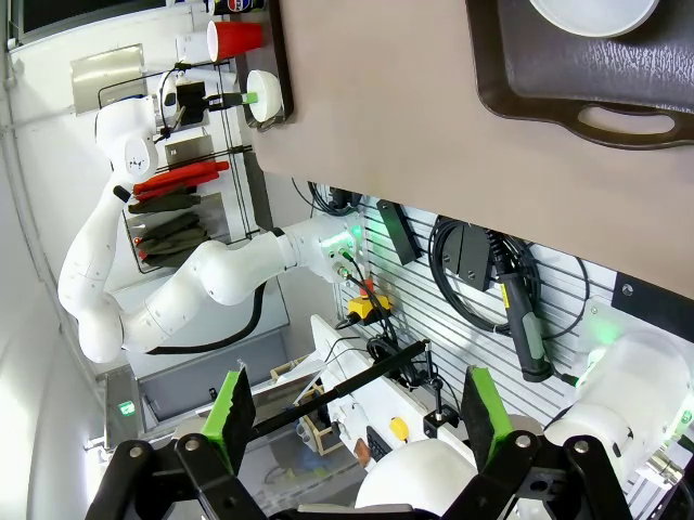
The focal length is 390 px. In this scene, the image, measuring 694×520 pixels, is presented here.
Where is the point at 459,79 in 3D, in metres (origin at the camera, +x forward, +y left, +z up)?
(0.376, -0.119, 0.203)

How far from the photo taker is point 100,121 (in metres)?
0.630

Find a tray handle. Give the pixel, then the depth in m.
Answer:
(607, 108), 0.246 m

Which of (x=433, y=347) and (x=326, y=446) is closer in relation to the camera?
(x=433, y=347)

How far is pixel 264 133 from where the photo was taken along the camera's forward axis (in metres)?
0.948

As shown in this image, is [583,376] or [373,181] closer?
[583,376]

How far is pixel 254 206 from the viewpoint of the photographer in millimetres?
4783

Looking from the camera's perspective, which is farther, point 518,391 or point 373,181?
point 518,391

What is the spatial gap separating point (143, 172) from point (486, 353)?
0.752 m

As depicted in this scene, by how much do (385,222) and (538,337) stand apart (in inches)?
16.32

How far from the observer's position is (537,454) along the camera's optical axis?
0.086 m

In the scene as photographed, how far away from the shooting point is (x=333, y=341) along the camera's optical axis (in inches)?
46.51

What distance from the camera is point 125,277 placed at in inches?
164.31

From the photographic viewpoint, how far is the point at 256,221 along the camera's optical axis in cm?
484.1

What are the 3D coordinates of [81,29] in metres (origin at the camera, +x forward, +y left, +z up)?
(3.201, 3.126, 2.810)

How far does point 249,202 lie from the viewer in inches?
186.62

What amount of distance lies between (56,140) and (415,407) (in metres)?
4.683

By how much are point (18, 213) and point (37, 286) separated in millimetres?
890
